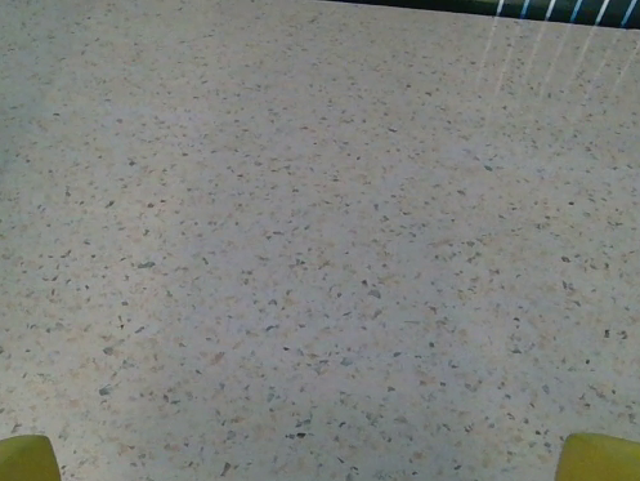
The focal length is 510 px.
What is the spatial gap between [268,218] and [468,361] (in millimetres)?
111

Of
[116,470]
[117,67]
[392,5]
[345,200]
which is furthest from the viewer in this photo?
[392,5]

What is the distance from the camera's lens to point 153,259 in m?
0.224

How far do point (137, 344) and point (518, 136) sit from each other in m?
0.234

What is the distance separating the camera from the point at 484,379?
0.190 metres

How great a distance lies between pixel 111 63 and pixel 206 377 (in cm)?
24.6

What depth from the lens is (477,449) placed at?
6.76 inches

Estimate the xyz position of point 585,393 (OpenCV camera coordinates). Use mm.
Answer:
(99, 57, 188)

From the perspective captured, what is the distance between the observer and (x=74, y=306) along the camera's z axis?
205 mm

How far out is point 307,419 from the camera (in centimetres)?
17.7

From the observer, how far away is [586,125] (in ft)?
1.000

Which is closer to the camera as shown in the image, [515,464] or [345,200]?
[515,464]

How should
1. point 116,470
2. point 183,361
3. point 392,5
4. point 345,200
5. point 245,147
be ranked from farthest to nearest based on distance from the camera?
point 392,5 > point 245,147 > point 345,200 > point 183,361 > point 116,470

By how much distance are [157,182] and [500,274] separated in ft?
0.565

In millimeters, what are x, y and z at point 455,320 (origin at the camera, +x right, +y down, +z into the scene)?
(55, 33, 208)

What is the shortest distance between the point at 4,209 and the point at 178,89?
128 millimetres

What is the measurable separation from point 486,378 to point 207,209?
0.481ft

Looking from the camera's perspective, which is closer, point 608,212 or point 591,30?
point 608,212

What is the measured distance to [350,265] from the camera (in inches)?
8.90

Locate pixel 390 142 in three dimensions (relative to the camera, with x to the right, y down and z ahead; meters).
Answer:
(0.039, -0.054, 0.287)

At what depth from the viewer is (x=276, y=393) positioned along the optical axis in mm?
183

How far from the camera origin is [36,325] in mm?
198

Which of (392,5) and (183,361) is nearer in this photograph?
(183,361)
